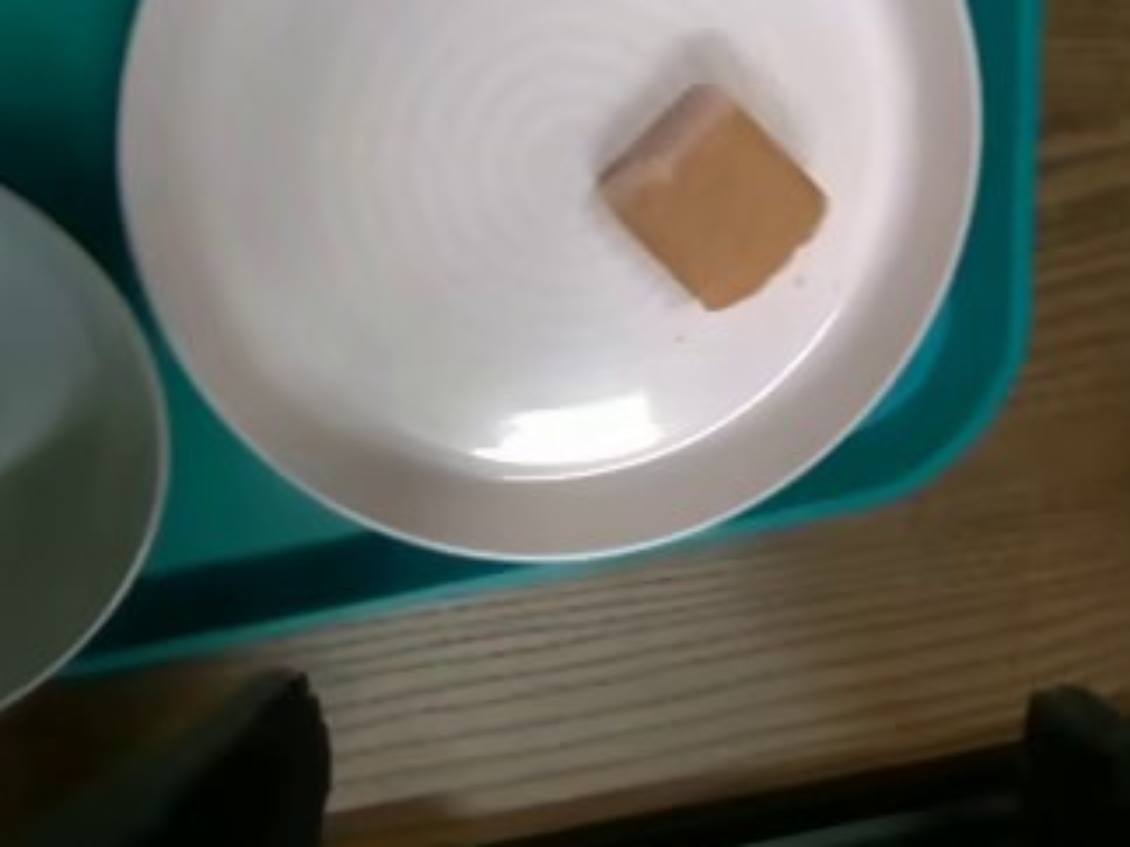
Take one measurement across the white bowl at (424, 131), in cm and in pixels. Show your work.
Actual size ≈ 18.6 cm
Edges: (124, 131), (977, 131)
Size in pixels = 977 - 124 = 853 px
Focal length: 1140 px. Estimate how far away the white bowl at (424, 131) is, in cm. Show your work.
Depth = focal length × actual size / size in pixels = 1140 × 18.6 / 853 = 24.9 cm
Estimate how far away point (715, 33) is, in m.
0.261
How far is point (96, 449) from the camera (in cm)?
24.7
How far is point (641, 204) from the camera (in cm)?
25.0
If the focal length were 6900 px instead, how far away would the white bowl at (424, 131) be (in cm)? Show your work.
Depth = focal length × actual size / size in pixels = 6900 × 18.6 / 853 = 150.5 cm
